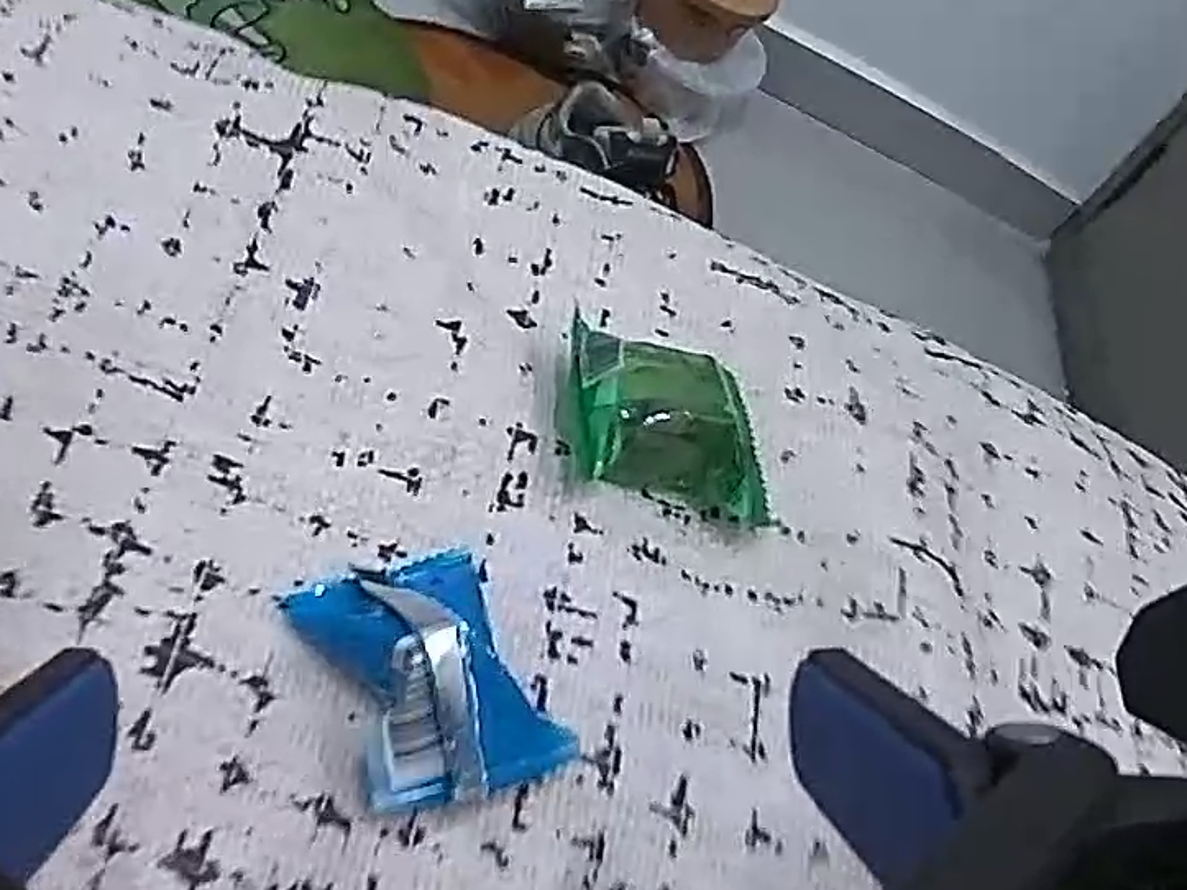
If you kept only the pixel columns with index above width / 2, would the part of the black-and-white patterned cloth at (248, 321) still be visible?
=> no
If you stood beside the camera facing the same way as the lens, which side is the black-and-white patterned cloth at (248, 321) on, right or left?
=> left
